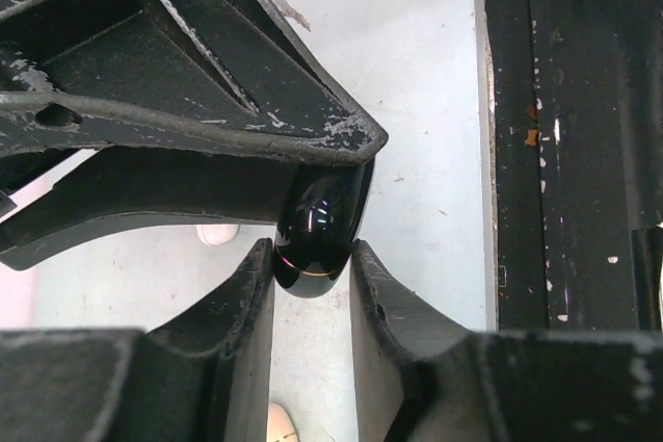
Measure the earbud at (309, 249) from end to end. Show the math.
Real span ≈ 3.8 cm
Endpoints: (294, 295), (337, 168)
Span in the image = √((337 − 294)² + (295 − 168)²) = 134 px
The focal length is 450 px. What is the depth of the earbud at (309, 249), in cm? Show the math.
Depth = focal length × real span ÷ span in the image = 450 × 3.8 ÷ 134 = 12.8 cm
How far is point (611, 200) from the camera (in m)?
0.22
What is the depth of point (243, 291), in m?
0.10
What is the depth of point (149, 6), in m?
0.12
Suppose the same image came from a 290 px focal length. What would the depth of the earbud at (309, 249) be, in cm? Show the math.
Depth = focal length × real span ÷ span in the image = 290 × 3.8 ÷ 134 = 8.2 cm
